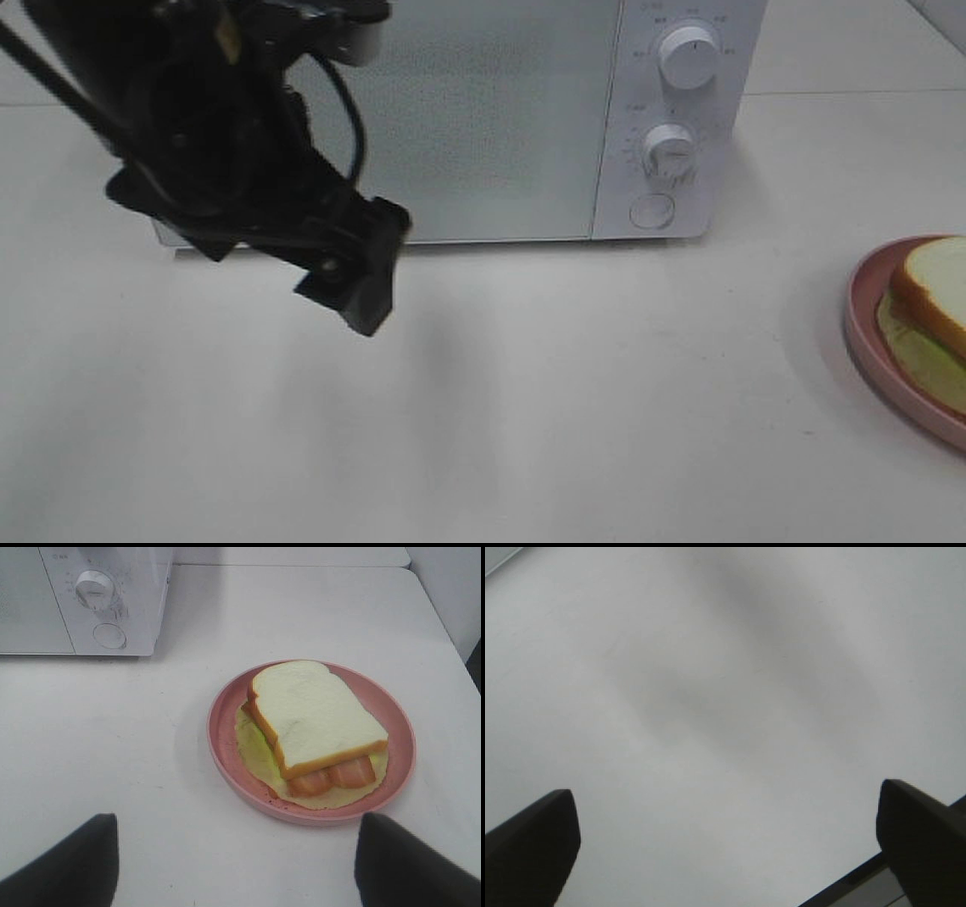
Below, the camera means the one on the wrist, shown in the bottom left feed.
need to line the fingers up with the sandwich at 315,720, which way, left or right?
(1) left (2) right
2

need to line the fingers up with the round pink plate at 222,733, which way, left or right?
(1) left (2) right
1

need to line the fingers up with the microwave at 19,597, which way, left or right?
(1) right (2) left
2

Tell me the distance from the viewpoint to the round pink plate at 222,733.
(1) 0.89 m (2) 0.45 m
2

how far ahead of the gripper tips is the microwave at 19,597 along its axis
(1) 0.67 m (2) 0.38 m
2

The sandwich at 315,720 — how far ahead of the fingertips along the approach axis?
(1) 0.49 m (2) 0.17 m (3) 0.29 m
3

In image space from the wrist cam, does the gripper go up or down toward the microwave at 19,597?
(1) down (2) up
2

